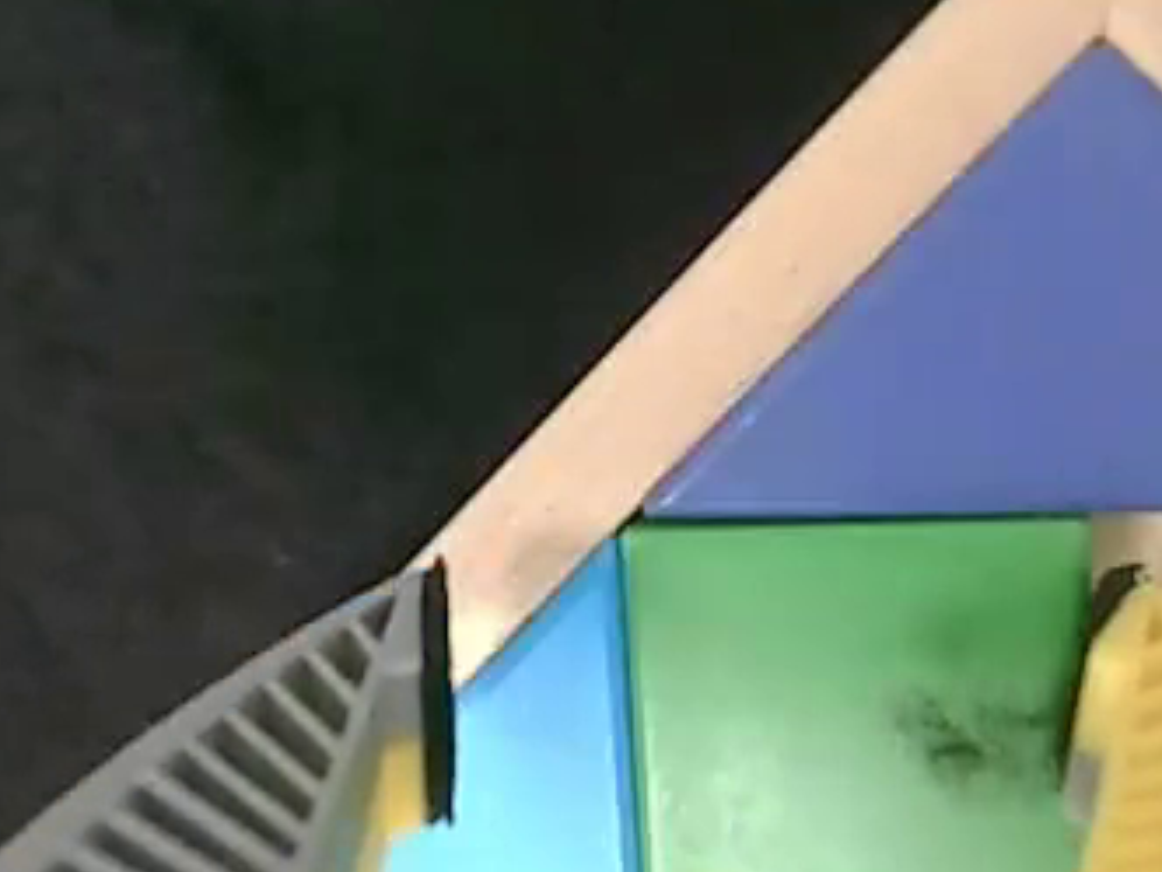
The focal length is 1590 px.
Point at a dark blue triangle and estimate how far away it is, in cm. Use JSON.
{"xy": [1086, 348], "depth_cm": 12.0}
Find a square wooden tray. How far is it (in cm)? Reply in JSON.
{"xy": [806, 253], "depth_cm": 12.1}
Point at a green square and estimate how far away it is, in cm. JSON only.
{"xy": [859, 733], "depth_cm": 12.8}
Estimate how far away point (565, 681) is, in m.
0.131
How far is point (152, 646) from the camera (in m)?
0.140
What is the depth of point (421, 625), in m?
0.120
